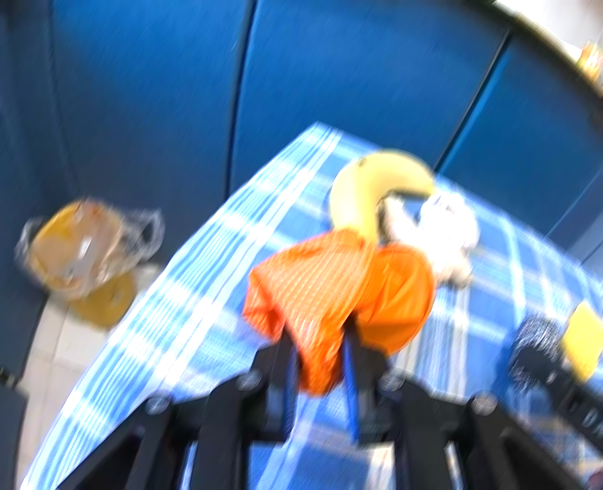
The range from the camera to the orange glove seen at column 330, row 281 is eleven centimetres.
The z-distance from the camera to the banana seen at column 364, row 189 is twenty-one centimetres.
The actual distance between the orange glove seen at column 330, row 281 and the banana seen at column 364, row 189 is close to twelve centimetres.
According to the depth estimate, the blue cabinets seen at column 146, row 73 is thirty-seven centimetres from the camera.
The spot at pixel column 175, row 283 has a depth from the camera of sixteen centimetres.
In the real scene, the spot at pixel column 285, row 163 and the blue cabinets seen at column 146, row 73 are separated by thirty-two centimetres, point to point.
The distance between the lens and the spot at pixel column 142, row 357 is thirteen centimetres.
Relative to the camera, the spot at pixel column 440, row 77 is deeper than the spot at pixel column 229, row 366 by twenty-four centimetres.
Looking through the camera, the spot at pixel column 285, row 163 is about twenty-six centimetres away.
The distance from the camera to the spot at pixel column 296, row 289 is eleven centimetres.
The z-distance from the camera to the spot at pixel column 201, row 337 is fourteen centimetres.
